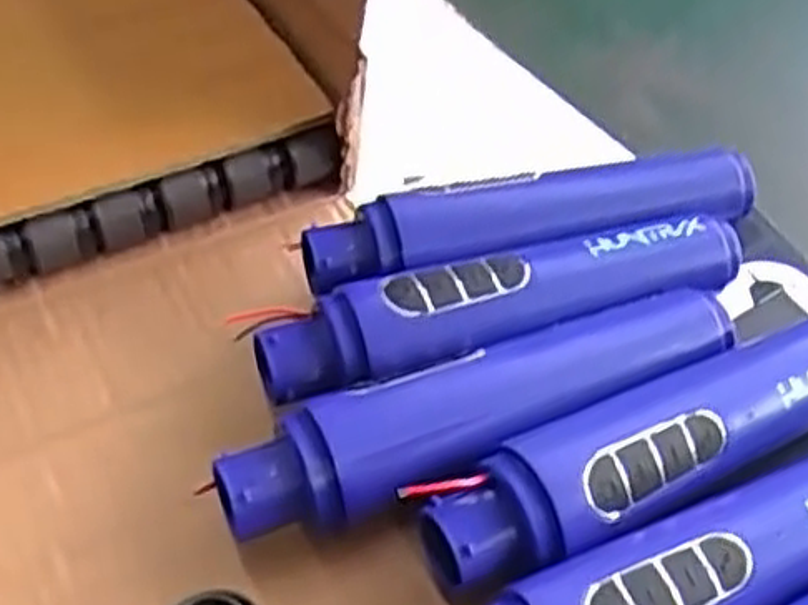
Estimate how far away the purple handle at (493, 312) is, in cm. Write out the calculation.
Endpoints: (256, 361), (737, 239)
Physical span ≈ 17.1 cm
Span in pixels = √((737 - 256)² + (361 - 239)²) = 496 px
Focal length ≈ 1110 px
Depth = focal length · physical span / span in pixels = 1110 · 17.1 / 496 = 38.3 cm
